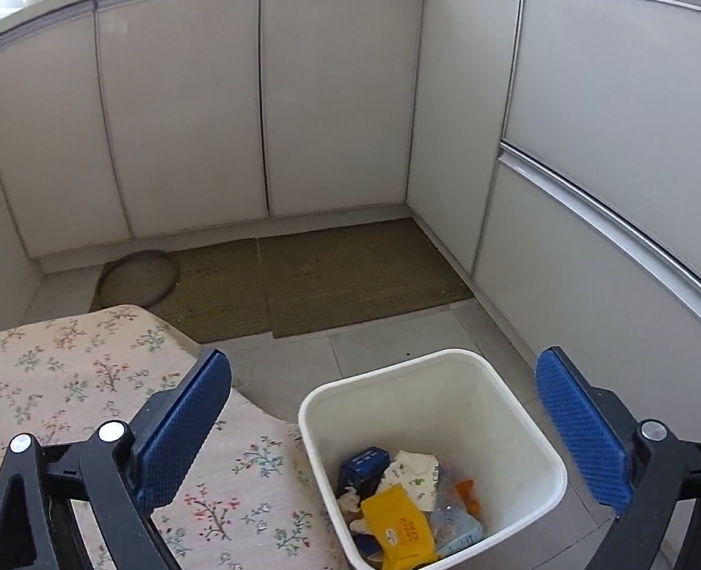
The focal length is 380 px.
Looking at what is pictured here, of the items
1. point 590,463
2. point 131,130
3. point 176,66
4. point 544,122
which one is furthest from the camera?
point 131,130

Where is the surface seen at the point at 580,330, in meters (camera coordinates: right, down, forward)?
(0.352, 0.078, 0.503)

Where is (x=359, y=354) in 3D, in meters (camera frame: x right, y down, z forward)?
(0.017, 0.142, 0.766)

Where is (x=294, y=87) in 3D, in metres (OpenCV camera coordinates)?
(-0.143, -0.463, 0.806)

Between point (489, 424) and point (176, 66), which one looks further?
point (176, 66)

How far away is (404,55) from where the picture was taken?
0.812m

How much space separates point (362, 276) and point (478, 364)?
0.568 m

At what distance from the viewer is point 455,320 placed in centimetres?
83.8

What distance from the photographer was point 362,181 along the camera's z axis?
1.018 metres

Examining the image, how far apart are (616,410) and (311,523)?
0.297 meters

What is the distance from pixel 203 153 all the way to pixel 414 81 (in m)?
0.567

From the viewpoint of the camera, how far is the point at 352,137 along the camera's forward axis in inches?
36.58

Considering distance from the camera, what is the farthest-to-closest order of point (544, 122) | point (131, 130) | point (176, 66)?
point (131, 130) → point (176, 66) → point (544, 122)

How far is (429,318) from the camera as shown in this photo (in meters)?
0.842

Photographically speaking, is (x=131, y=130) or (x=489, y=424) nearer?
(x=489, y=424)

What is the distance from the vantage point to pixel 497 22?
0.518m

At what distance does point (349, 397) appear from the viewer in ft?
1.326

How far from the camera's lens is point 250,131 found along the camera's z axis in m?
0.845

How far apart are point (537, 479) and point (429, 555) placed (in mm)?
171

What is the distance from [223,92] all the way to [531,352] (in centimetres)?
87.4

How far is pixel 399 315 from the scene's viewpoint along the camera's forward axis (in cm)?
85.0

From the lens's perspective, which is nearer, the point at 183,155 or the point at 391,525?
the point at 391,525

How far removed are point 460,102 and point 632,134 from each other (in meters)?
0.434
